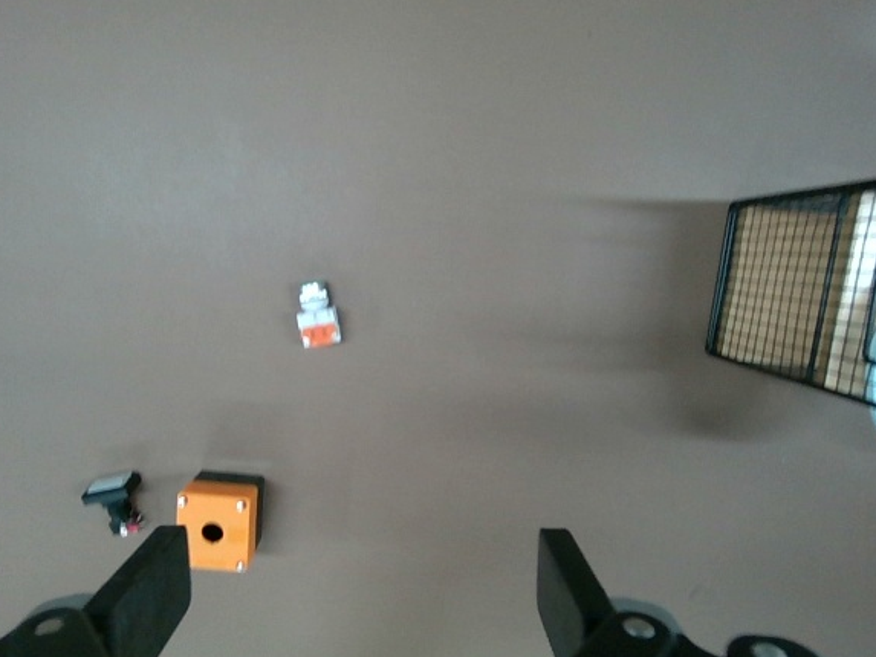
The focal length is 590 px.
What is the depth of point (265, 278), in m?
0.605
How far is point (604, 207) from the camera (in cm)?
59.5
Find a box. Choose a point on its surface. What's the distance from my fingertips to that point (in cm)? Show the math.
Where the fingertips would meet: pixel (363, 562), depth: about 16.4 cm
Box: pixel (220, 523), depth: about 57.8 cm
Forward = object depth - fingertip depth = 57.8 - 16.4 = 41.4 cm
Right of the fingertips: about -16.6 cm
Down from the fingertips: about 11.9 cm
Distance = sqrt(forward^2 + right^2 + down^2) = sqrt(41.4^2 + (-16.6)^2 + 11.9^2) = 46.2 cm
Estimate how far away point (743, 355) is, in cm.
57.1
